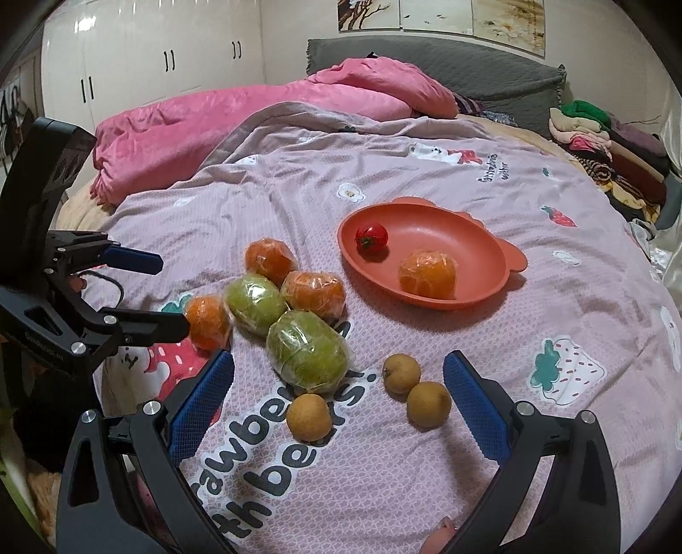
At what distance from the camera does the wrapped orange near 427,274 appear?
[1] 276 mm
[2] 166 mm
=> 2
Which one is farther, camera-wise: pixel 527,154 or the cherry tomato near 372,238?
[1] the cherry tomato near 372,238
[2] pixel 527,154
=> 2
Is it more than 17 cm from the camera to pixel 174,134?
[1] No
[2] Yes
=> 2
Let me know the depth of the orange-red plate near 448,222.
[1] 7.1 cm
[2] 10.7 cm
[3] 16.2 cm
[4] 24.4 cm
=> 4
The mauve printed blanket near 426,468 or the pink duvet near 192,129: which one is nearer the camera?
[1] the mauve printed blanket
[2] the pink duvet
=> 1
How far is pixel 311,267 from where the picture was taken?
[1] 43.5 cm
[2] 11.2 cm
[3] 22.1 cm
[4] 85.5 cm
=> 3
